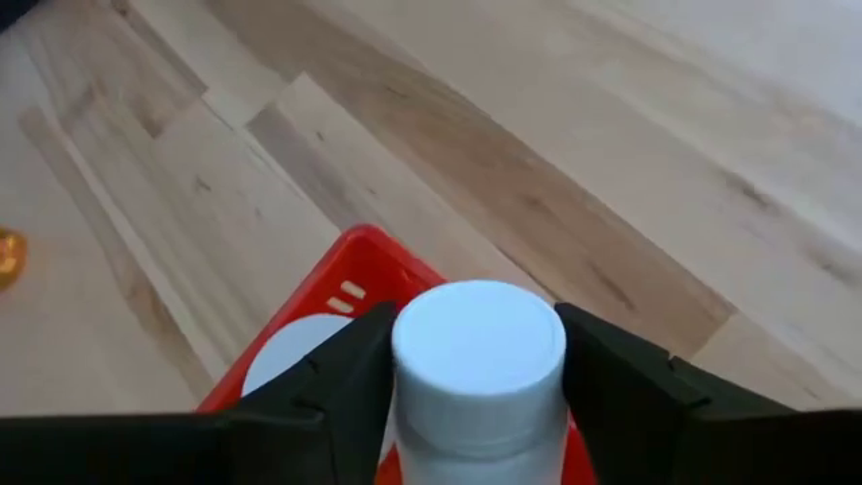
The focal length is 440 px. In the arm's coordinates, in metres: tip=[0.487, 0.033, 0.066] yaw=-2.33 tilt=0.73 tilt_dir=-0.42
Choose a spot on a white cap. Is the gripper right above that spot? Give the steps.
White cap: at (480, 344)
Where the gripper would land: (479, 317)
Error right in the image ~ 0.004 m
Error up in the image ~ -0.009 m
Image right, in the arm's axes = (cos(yaw), sin(yaw)) = (cos(-2.33), sin(-2.33)) = (-0.688, -0.725)
Image up, in the arm's axes = (-sin(yaw), cos(yaw)) = (0.725, -0.688)
Move = error right * image right + error up * image up = 0.004 * (-0.688, -0.725) + (-0.009) * (0.725, -0.688) = (-0.009, 0.003) m
New position = tip + move = (0.487, 0.033) + (-0.009, 0.003) = (0.478, 0.036) m
Distance to move = sqrt((-0.009)**2 + 0.003**2) = 0.009 m
Lined up (within 0.02 m)? 0.009 < 0.02, so yes
